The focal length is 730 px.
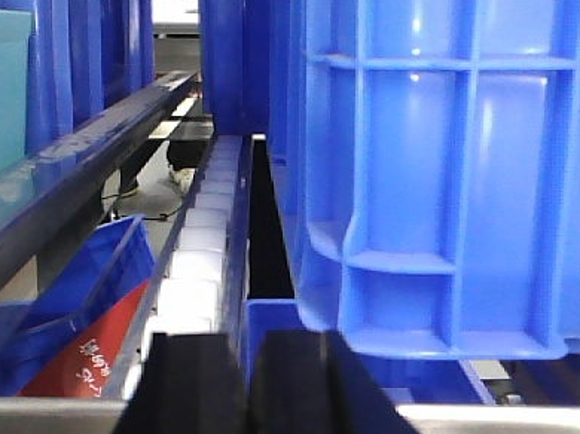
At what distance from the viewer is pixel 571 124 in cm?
21.7

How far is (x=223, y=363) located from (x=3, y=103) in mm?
374

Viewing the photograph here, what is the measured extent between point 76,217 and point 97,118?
12.4cm

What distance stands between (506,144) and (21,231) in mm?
218

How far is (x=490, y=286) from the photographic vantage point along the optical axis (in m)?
0.240

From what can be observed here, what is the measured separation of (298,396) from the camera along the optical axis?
0.094 meters

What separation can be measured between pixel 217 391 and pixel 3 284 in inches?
10.05

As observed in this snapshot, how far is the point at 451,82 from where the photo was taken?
0.720 feet

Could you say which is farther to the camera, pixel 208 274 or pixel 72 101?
pixel 72 101

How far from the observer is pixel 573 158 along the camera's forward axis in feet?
0.723

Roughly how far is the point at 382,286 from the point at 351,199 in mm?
33

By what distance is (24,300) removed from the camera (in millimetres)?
363

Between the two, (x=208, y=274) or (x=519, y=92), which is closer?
(x=519, y=92)

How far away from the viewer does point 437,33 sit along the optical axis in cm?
21.5

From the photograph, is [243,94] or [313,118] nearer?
[313,118]

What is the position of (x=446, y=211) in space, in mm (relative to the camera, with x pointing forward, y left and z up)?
(231, -48, 2)

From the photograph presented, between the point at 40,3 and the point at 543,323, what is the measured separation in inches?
14.37

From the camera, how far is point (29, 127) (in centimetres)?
46.9

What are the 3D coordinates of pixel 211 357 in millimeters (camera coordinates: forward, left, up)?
(98, 10, -19)

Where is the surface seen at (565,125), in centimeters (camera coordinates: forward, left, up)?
(21.8, -7.9, 2.7)

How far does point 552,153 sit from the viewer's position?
224 millimetres

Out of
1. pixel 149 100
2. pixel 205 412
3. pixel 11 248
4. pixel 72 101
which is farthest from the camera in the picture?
pixel 149 100

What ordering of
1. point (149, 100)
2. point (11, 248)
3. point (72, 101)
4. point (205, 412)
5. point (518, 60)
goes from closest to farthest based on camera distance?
1. point (205, 412)
2. point (518, 60)
3. point (11, 248)
4. point (72, 101)
5. point (149, 100)
